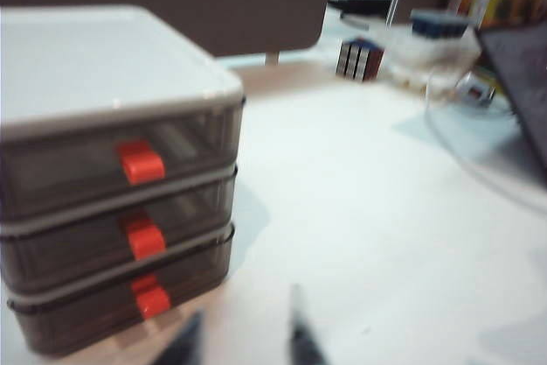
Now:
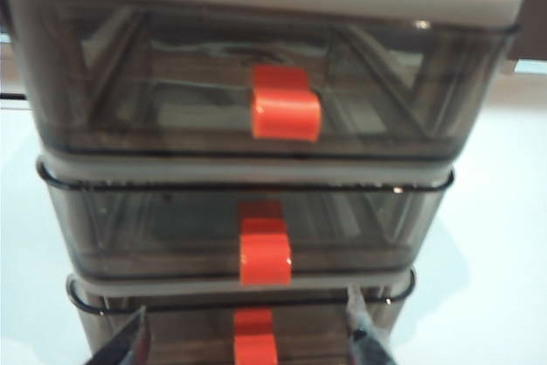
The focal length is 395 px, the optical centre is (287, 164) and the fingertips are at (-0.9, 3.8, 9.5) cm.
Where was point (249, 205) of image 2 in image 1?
[127, 217]
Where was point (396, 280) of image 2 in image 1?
[224, 230]
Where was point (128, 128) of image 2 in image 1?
[44, 196]
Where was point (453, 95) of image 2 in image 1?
[225, 130]
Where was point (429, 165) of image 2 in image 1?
[224, 166]
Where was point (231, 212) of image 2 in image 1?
[117, 224]
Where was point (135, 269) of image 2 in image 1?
[57, 279]
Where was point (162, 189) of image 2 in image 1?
[70, 225]
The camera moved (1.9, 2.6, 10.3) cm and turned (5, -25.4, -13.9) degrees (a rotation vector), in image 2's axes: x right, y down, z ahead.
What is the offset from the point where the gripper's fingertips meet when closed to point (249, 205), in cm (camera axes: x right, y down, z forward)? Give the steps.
Same point in image 1: (127, 217)
Lens distortion: small
Without the rotation = (127, 217) rotated by (-5, 25.4, 13.9) degrees = (296, 230)
Parallax in x = 296 - 249 = 47 px
Pixels from centre = 296 - 287 = 9 px
Depth = (focal length * move right - pixels from centre * move ahead) / parallax = (395 * 1.9 - 9 * 10.3) / 47 = (750.5 - 92.7) / 47 = 657.8 / 47 = 14.0 cm
Right of the camera = (x - centre x) * depth / focal length = (249 - 287) * 14.0 / 395 = -1.3 cm
Down from the camera = (y - centre y) * depth / focal length = (205 - 164) * 14.0 / 395 = 1.5 cm
Offset = (right, down, depth) - fingertips = (-1.3, 1.5, 14.0) - (-0.9, 3.8, 9.5) = (-0.4, -2.3, 4.5) cm
Would closing now pinch that exact spot? no
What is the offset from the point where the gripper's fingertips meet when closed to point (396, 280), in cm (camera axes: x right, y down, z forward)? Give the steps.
Same point in image 1: (224, 230)
Lens distortion: small
Without the rotation = (224, 230) rotated by (-5, 25.4, 13.9) degrees = (382, 272)
Parallax in x = 382 - 396 = -14 px
Pixels from centre = 382 - 287 = 95 px
Depth = (focal length * move right - pixels from centre * move ahead) / parallax = (395 * 1.9 - 95 * 10.3) / (-14) = (750.5 - 978.5) / (-14) = -228 / (-14) = 16.3 cm
Right of the camera = (x - centre x) * depth / focal length = (396 - 287) * 16.3 / 395 = 4.5 cm
Down from the camera = (y - centre y) * depth / focal length = (280 - 164) * 16.3 / 395 = 4.8 cm
Offset = (right, down, depth) - fingertips = (4.5, 4.8, 16.3) - (-0.9, 3.8, 9.5) = (5.4, 1.0, 6.8) cm
Would closing now pinch that exact spot? no
